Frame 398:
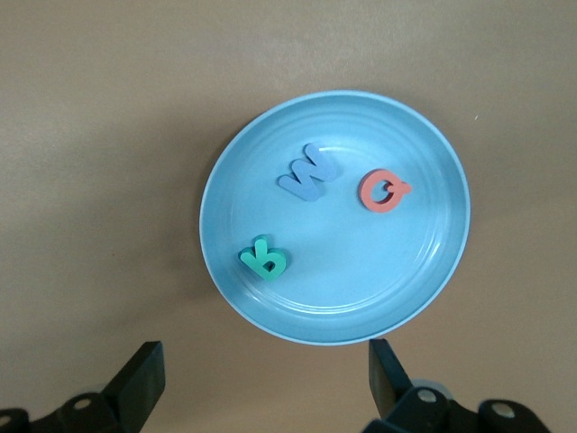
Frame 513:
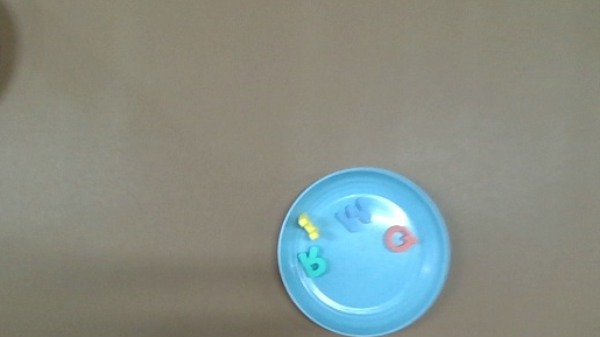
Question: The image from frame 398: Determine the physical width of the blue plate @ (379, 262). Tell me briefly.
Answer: Maybe 19.5cm.

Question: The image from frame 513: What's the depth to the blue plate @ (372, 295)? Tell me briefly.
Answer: Around 54.6cm.

